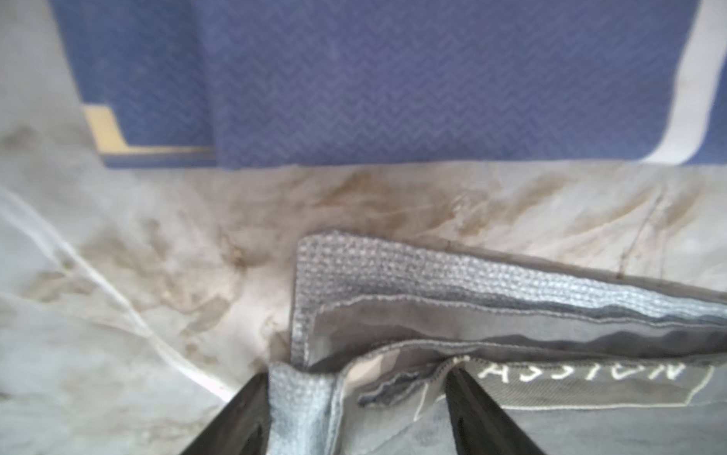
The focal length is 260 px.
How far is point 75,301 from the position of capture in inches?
2.83

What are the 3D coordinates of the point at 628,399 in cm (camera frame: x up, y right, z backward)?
(-6.3, 10.4, -10.2)

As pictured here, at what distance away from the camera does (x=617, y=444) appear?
0.118 meters

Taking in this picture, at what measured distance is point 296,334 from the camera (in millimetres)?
83

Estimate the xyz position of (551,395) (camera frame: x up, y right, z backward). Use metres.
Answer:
(-0.058, 0.070, -0.096)

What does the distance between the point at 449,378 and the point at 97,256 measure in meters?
0.110

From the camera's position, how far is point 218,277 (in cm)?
7.3

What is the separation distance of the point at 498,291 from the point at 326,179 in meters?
0.065

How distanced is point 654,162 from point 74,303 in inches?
6.53

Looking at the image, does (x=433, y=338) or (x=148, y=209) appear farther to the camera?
(x=433, y=338)

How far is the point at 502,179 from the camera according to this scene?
2.77 inches

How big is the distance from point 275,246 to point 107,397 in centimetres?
8.3

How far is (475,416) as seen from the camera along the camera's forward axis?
71 mm

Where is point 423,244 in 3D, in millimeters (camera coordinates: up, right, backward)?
(-5, 17, -76)

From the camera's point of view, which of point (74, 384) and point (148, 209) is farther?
point (74, 384)

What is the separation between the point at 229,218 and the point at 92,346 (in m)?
0.062

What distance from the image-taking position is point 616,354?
3.87 inches

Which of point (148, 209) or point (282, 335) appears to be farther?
point (282, 335)

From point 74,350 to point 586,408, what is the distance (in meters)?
0.180

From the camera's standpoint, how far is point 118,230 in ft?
0.213

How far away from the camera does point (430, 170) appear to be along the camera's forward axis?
6.7cm
